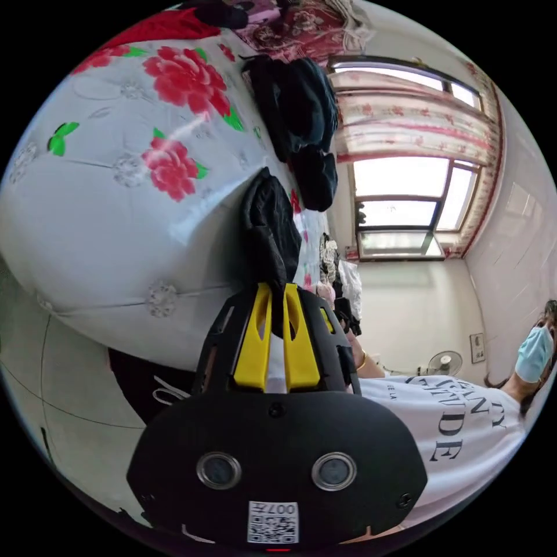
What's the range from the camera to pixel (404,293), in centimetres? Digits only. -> 239.3
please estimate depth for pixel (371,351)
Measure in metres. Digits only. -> 2.245
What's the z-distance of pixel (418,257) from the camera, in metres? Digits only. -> 2.221
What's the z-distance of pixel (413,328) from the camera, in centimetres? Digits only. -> 211.4
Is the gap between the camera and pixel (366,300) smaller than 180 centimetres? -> no
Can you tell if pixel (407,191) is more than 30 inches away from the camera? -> yes
